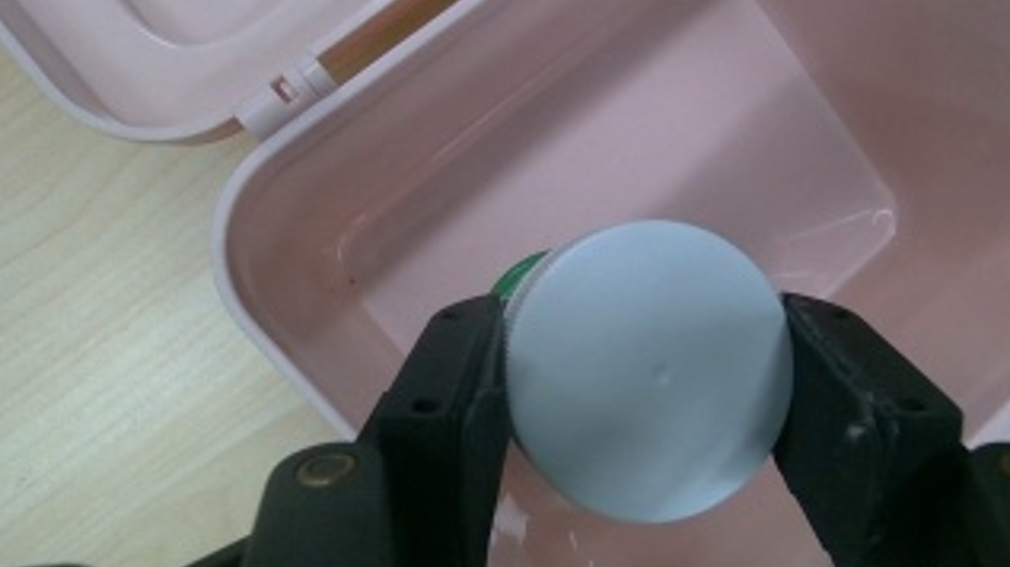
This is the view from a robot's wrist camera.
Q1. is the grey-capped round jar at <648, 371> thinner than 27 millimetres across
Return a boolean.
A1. False

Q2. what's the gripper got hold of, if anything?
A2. it's holding something with a round, pale grey-blue top between its black jaws.

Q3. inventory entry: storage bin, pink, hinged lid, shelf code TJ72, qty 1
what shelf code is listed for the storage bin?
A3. TJ72

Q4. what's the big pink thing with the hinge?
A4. an open box with a lid

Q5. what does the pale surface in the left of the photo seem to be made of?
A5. light wood or wood-look laminate

